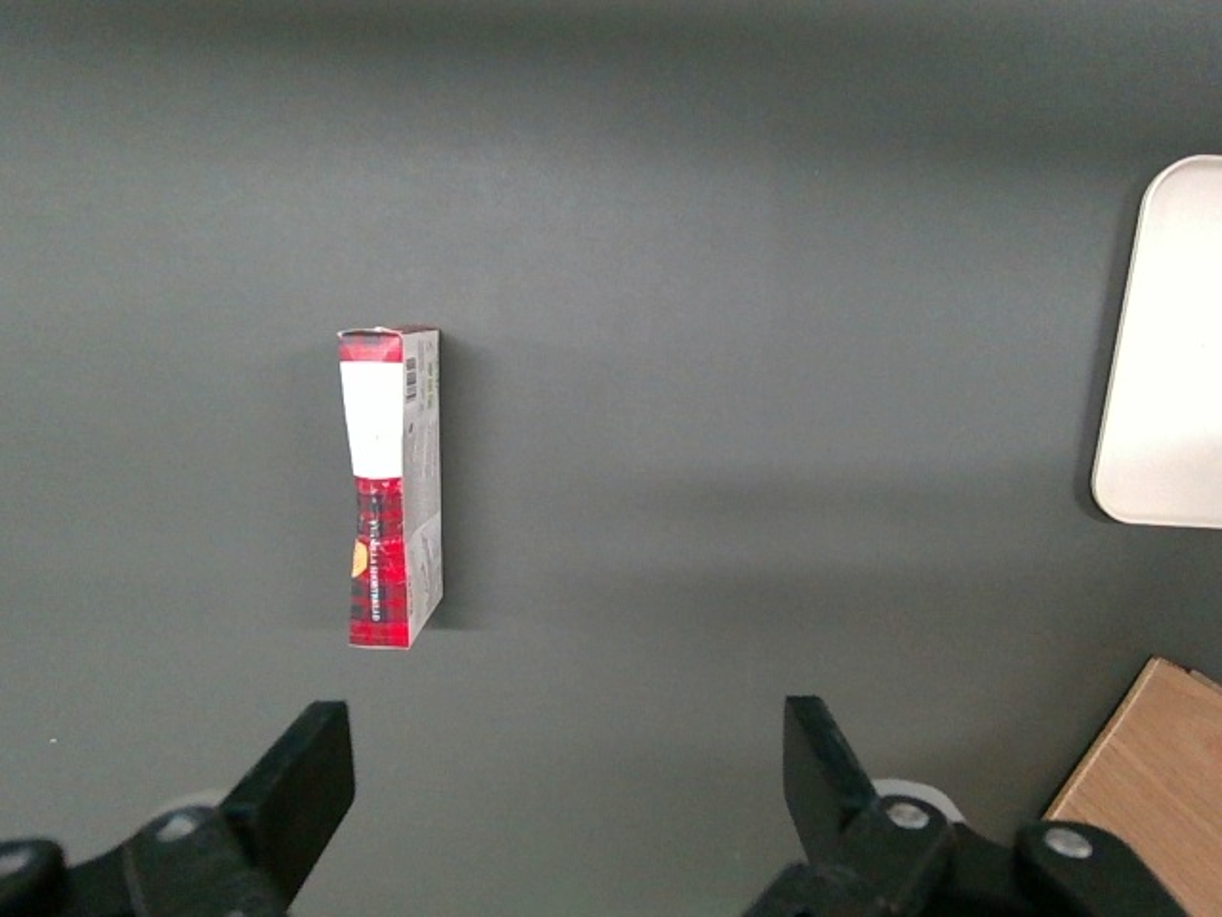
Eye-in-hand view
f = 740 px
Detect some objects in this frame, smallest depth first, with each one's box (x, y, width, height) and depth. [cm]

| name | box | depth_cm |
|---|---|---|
| red and white box | [340, 325, 103, 325] | 42.5 |
| brown wooden box | [1046, 657, 176, 260] | 52.6 |
| white tray | [1092, 157, 130, 370] | 53.5 |

